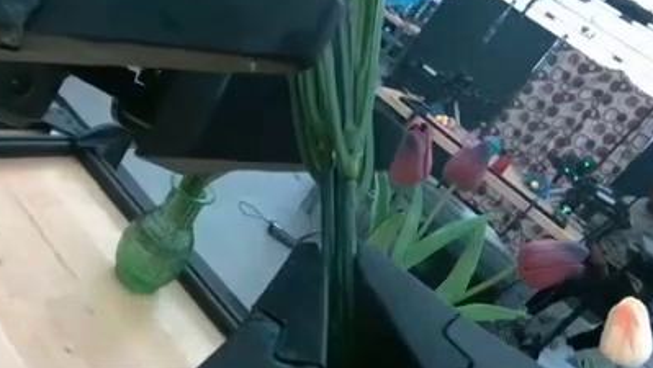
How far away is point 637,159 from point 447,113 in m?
1.013

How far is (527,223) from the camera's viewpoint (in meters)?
2.623

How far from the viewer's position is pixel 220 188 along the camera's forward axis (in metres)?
2.657

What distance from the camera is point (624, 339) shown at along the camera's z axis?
379mm

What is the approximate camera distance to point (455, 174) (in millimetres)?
476

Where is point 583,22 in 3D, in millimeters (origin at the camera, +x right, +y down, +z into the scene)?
(1471, -935, 3097)

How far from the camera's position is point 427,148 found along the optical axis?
1.245 feet

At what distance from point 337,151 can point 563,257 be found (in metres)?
0.317

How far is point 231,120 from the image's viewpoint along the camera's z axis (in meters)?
0.138

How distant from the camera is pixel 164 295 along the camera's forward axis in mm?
574

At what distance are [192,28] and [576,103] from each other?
328.1 cm

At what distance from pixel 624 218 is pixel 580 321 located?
720 mm

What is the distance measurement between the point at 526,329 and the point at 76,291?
2.965m

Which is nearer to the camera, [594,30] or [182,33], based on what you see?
[182,33]

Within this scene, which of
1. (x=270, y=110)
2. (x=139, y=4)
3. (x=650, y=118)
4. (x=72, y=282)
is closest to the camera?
(x=139, y=4)

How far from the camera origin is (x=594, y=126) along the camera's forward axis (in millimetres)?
2946

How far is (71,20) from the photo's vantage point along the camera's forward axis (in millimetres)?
63

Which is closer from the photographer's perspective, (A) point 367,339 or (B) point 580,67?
(A) point 367,339

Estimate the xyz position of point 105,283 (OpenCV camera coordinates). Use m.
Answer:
(-0.230, 0.103, 0.535)

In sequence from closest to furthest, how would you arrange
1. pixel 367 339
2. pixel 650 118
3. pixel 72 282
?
pixel 367 339 → pixel 72 282 → pixel 650 118

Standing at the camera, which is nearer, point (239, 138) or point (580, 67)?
point (239, 138)

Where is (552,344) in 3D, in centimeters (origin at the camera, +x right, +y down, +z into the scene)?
(125.7, 89.7, 305.3)

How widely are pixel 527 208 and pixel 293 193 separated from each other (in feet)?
4.231
